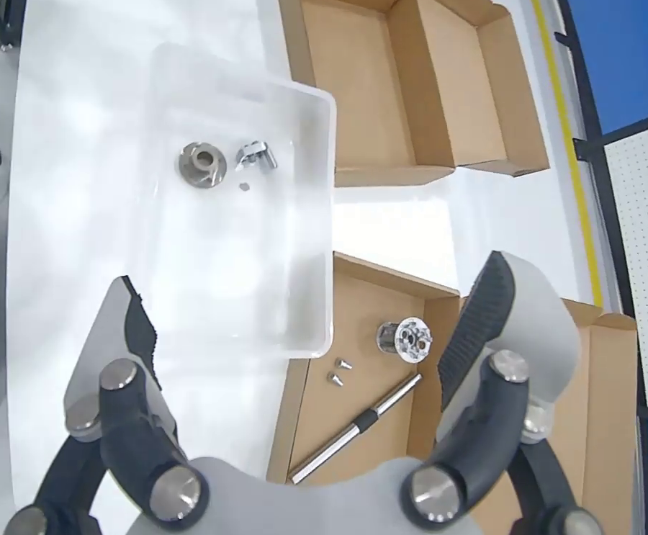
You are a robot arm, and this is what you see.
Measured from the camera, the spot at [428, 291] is 48.5 cm away.
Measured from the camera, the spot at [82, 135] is 35.2 cm away.
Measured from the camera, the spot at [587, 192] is 183.8 cm away.
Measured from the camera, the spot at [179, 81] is 36.8 cm away.
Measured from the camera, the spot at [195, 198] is 40.1 cm away.
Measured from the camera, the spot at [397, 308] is 50.9 cm away.
